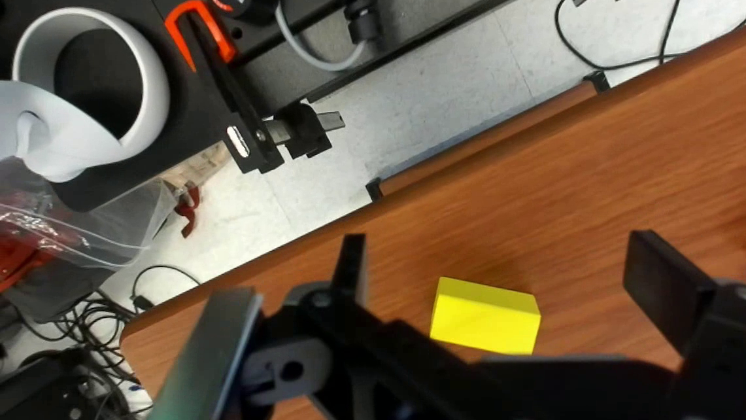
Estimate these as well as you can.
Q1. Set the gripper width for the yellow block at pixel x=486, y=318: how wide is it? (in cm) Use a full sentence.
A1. Measured across, the yellow block at pixel x=486, y=318 comes to 3.9 cm.

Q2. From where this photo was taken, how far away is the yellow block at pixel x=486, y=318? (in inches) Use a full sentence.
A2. The range from the camera to the yellow block at pixel x=486, y=318 is 11.7 in.

